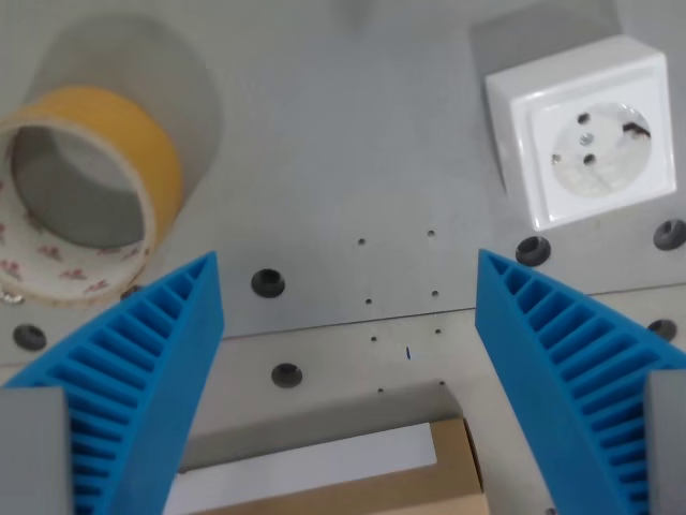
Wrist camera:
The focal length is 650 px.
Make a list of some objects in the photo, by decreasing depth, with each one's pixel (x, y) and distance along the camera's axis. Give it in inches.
1. brown cardboard box: [450, 486], 13.4 in
2. yellow tape roll: [35, 263], 12.0 in
3. white power socket: [583, 132], 11.0 in

